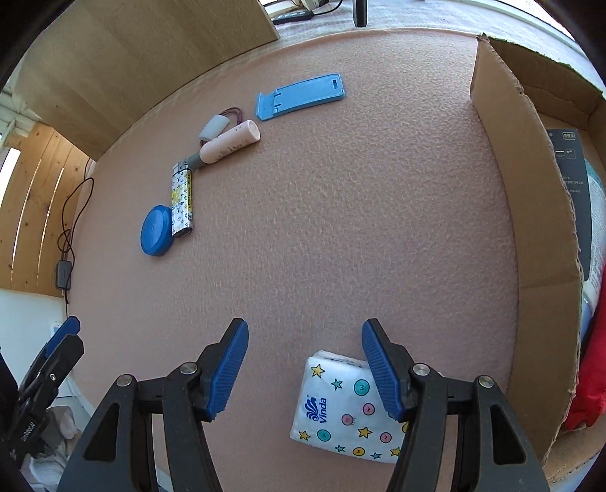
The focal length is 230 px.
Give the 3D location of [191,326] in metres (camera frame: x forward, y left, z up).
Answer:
(0.168, 0.091, -0.052)

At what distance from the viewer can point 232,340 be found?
92 millimetres

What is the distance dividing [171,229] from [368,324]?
0.179m

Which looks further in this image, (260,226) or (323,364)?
(260,226)

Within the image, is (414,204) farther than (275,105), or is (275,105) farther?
(275,105)

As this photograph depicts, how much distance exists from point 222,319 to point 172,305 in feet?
0.198

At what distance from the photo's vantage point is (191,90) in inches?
9.70

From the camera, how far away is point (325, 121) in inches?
6.05

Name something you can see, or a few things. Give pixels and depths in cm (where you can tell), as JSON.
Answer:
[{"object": "Vinda tissue pack", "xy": [342, 407], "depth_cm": 10.6}, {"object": "red pouch", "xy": [591, 378]}, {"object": "open cardboard box", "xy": [530, 197]}]

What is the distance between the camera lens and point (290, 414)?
13.0cm

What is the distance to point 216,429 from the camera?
5.81 inches

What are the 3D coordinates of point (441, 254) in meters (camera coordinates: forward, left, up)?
(0.115, -0.077, 0.005)

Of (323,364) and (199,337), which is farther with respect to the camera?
(199,337)

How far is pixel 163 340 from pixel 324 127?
0.228 meters

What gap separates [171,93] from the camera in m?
0.273

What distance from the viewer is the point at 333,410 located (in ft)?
0.352

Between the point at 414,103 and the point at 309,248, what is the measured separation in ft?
0.453

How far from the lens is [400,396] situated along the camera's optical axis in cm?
6.7
